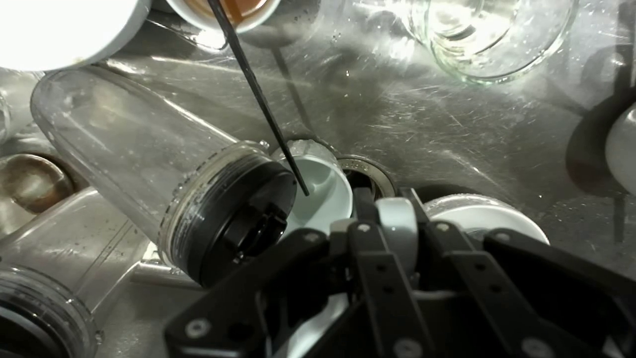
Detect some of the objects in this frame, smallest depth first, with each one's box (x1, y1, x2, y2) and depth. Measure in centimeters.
1. clear plastic bottle: [31, 67, 296, 285], 21.6 cm
2. clear plastic bottle: [0, 188, 149, 358], 23.3 cm
3. white bowl: [0, 0, 152, 71], 23.8 cm
4. black stick: [208, 0, 310, 196], 24.5 cm
5. white cup: [166, 0, 281, 33], 25.5 cm
6. clear glass bowl: [404, 0, 578, 85], 26.8 cm
7. white round lid: [430, 205, 550, 245], 35.2 cm
8. white cup: [274, 140, 353, 237], 35.4 cm

